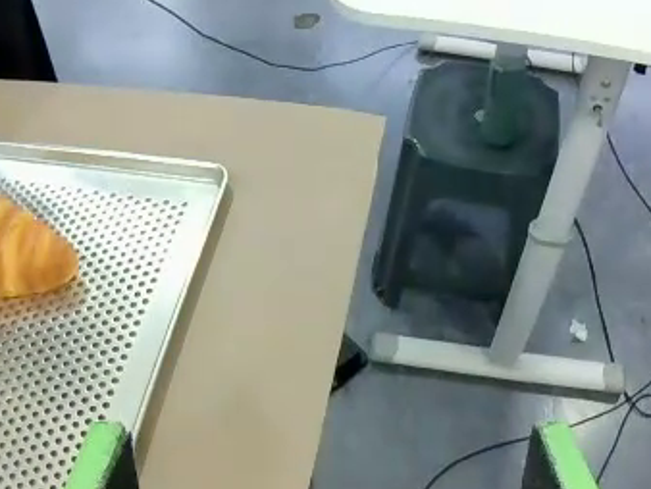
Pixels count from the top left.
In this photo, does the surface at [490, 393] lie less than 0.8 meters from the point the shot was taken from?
No
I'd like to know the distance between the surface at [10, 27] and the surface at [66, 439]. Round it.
0.5 meters
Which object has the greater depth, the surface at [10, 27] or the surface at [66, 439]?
The surface at [10, 27]
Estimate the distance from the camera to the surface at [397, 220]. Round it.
1.3 meters
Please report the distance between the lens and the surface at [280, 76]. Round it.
1.9 meters
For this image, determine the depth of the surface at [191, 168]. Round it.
0.5 meters
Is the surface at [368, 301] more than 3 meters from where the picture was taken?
No
